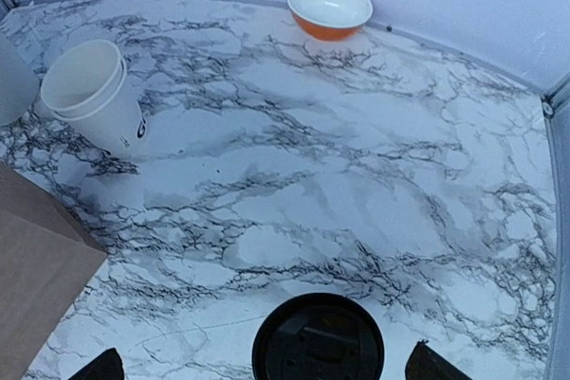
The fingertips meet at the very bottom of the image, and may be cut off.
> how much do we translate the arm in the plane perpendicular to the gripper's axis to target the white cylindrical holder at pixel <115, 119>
Move 145 millimetres left and 36 millimetres up to align with the white cylindrical holder at pixel <115, 119>.
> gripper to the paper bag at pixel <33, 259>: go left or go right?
I'm going with left.
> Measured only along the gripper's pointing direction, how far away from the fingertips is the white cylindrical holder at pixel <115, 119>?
Around 241 millimetres to go.
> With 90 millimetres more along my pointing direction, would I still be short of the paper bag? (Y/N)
Y
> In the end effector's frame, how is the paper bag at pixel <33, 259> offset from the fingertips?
In the end effector's own frame, reaching the paper bag at pixel <33, 259> takes a move of 188 millimetres left, 48 millimetres down and 119 millimetres forward.
